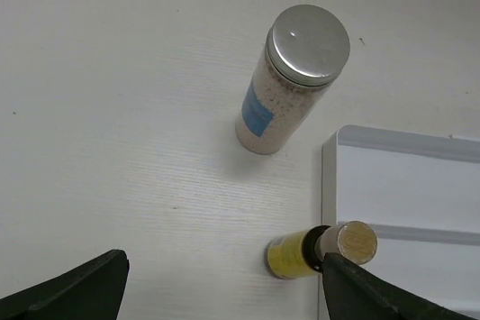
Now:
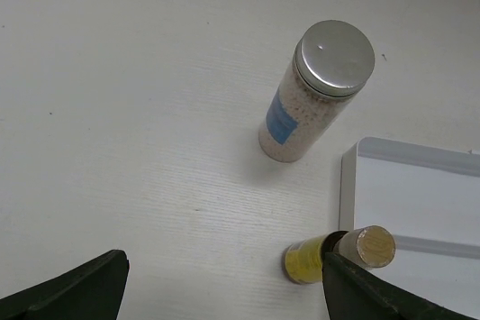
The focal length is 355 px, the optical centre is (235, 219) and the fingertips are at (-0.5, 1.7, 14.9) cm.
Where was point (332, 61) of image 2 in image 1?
[306, 48]
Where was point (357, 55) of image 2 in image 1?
[330, 41]
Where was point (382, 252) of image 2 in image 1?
[363, 249]
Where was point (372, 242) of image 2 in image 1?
[353, 239]
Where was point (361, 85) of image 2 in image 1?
[337, 73]
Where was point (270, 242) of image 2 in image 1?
[252, 237]
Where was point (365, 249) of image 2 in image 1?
[345, 246]
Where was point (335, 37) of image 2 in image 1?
[307, 23]
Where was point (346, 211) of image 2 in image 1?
[328, 203]
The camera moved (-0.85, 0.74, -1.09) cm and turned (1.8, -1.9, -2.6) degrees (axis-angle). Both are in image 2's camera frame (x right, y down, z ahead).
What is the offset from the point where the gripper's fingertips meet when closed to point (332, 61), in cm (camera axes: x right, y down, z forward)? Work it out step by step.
Match in image 1: (306, 48)
Lens distortion: small
With the camera's turn undone = (306, 48) rotated by (-1.8, 1.9, 2.6) degrees = (325, 64)
Disparity in x = 325 − 332 = -7 px, too small to triangulate
Depth by eye ≈ 25.1 cm
Right of the camera = (x − centre x) × depth / focal length = (332 − 235) × 25.1 / 355 = 6.9 cm
Down from the camera = (y − centre y) × depth / focal length = (61 − 219) × 25.1 / 355 = -11.2 cm
From the fingertips = (right, down, depth) − fingertips = (6.9, -11.2, 25.1) − (-0.5, 1.7, 14.9) = (7.4, -12.9, 10.2) cm
Would the fingertips close on that exact spot? no
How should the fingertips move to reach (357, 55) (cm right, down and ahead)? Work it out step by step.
Match in image 1: (330, 41)
Lens distortion: small
With the camera's turn undone = (330, 41) rotated by (-1.8, 1.9, 2.6) degrees = (349, 58)
Disparity in x = 349 − 357 = -8 px, too small to triangulate
Depth by eye ≈ 25.4 cm
Right of the camera ≈ 8.8 cm
Down from the camera ≈ -11.9 cm
From the fingertips = (right, down, depth) − fingertips = (8.8, -11.9, 25.4) − (-0.5, 1.7, 14.9) = (9.3, -13.6, 10.5) cm
Would the fingertips close on that exact spot? no
